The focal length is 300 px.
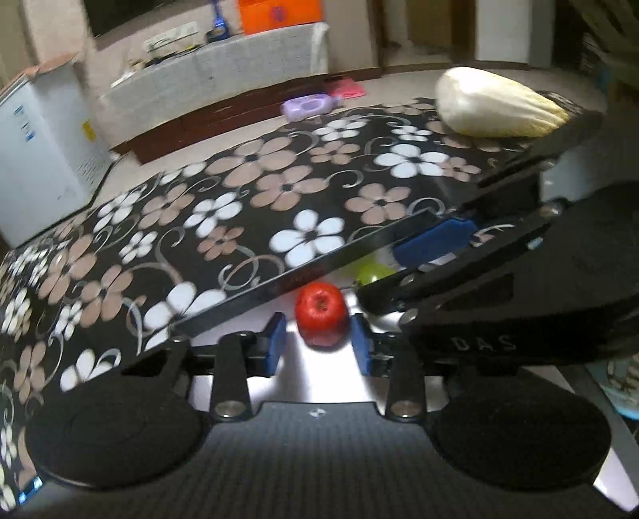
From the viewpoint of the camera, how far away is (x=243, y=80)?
1.345 m

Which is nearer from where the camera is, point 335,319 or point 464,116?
point 335,319

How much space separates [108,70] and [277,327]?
6.972 ft

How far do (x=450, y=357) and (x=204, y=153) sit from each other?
5.135ft

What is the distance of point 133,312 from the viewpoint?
0.694ft

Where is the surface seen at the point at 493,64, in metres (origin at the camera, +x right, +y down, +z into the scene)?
(1.621, -1.742, 2.019)

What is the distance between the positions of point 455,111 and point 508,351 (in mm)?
304

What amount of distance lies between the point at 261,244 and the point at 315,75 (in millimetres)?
1529

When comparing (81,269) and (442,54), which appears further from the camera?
(442,54)

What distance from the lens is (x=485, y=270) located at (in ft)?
0.281

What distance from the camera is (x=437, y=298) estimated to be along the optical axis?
9.3 centimetres

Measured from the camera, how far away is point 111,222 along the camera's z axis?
12.04 inches

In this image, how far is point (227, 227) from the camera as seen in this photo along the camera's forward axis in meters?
0.263

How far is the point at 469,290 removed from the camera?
7.7 cm

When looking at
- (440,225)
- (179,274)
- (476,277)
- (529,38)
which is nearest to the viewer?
(476,277)

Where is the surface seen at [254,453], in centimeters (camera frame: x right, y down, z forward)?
(-1.3, 3.9, 4.7)

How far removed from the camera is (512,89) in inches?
10.25

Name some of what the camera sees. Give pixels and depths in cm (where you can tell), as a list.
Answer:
- green fruit (373, 272)
- red apple (321, 313): 15.2 cm
